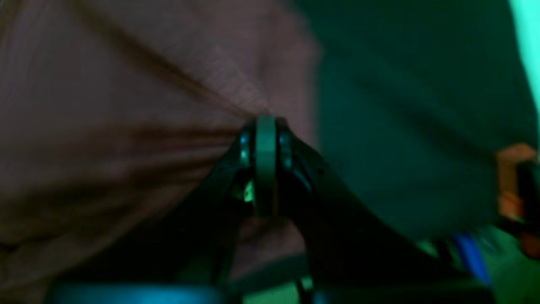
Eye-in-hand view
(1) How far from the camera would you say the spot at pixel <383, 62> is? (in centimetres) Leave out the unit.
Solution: 16.4
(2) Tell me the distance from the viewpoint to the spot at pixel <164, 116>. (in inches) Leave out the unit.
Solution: 5.7
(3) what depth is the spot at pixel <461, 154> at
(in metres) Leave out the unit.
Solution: 0.179
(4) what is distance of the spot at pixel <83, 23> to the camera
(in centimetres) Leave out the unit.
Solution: 14.2
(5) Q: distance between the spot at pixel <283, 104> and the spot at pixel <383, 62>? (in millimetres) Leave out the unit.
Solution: 78
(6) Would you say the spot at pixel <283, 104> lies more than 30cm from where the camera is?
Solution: No.
